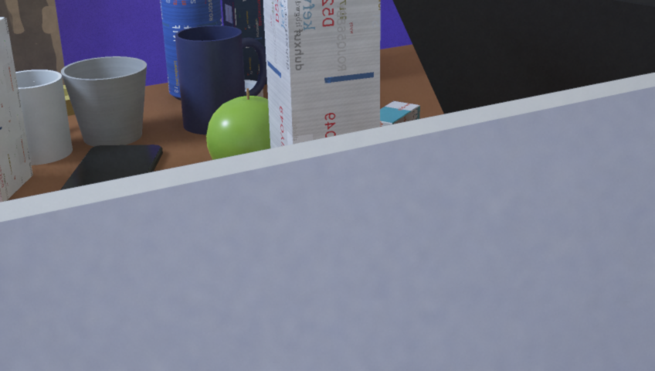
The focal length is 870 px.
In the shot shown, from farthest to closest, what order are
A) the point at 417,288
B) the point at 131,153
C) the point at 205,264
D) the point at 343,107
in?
the point at 131,153
the point at 343,107
the point at 417,288
the point at 205,264

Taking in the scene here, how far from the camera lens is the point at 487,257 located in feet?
1.575

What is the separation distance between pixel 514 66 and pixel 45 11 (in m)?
1.953

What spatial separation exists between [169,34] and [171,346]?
67.0cm

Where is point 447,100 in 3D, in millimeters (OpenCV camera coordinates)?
(124, -88, 905)

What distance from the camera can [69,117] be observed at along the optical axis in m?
1.003

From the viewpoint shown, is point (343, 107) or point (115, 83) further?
point (115, 83)

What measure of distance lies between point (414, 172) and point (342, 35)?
26.8 cm

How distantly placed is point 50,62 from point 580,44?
2.070 meters

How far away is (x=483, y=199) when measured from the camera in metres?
0.464

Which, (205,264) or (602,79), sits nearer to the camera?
(205,264)

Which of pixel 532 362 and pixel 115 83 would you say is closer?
pixel 532 362

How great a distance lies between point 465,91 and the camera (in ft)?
2.847

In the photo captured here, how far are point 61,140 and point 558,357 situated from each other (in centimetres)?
55.5

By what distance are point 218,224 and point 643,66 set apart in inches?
16.08

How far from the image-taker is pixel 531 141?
465mm

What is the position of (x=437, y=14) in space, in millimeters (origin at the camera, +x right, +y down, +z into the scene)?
(100, -156, 798)

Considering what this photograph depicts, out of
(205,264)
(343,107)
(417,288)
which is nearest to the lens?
(205,264)

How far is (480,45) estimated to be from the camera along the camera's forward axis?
789mm

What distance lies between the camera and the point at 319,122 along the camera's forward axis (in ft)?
2.297

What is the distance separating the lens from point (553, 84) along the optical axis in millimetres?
759

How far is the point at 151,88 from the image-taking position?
1.101 m

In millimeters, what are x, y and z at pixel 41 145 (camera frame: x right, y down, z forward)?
(-284, -39, 866)
